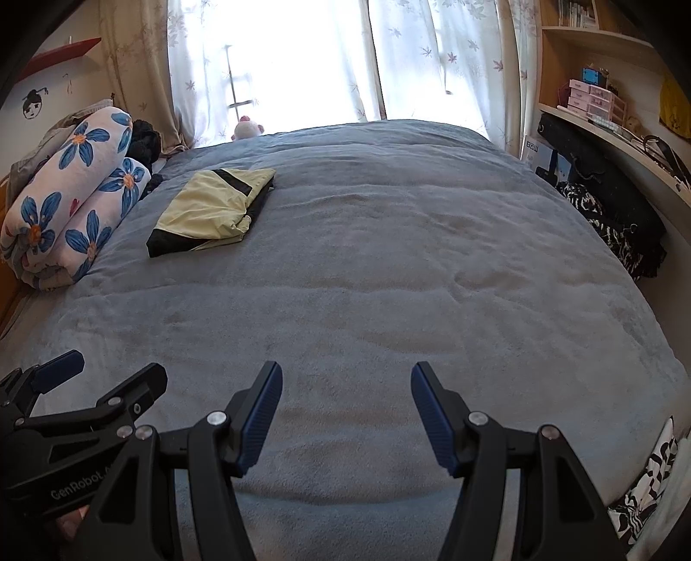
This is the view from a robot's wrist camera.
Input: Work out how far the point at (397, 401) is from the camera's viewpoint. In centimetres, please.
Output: 25.6 cm
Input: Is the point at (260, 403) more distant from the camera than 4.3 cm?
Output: yep
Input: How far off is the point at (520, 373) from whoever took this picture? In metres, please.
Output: 0.258 m
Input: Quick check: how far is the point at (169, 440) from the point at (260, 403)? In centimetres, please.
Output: 3.8 cm
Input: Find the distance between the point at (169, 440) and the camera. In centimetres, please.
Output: 6.5 cm
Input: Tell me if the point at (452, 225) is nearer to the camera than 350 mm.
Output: nope
